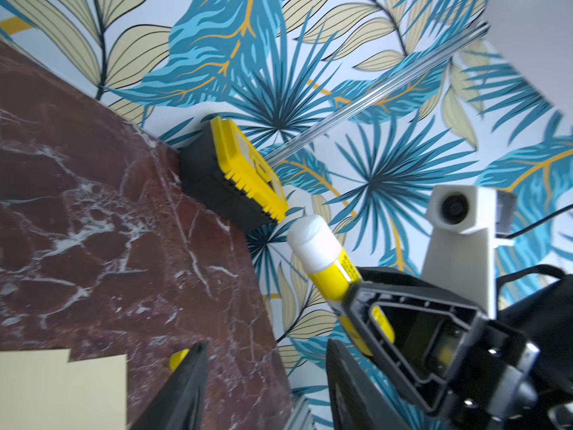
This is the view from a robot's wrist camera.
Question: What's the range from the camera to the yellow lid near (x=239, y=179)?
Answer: 604 mm

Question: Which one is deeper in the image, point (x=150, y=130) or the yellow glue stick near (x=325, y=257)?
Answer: point (x=150, y=130)

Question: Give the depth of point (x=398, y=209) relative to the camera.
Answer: 772 mm

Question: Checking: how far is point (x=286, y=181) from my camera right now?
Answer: 917 mm

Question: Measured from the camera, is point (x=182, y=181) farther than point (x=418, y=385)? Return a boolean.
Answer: true

